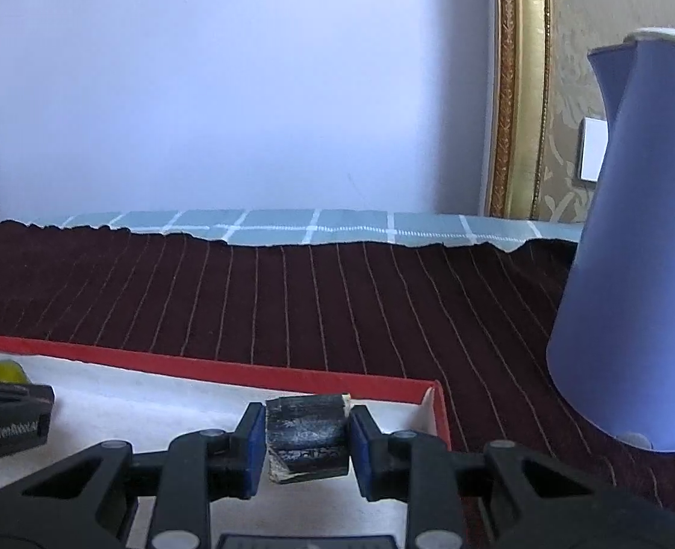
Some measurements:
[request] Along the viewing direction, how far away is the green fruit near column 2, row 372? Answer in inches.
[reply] Roughly 7.0 inches from the viewpoint.
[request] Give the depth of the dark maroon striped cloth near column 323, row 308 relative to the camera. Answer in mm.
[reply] 341 millimeters or so.
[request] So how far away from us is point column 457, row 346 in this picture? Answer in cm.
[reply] About 29.8 centimeters from the camera.
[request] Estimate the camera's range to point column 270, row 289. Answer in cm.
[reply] The depth is 36.6 centimeters.
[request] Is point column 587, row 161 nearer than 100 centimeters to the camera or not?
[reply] yes
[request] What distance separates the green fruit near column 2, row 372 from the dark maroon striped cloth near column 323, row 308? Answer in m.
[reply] It's about 0.229 meters.
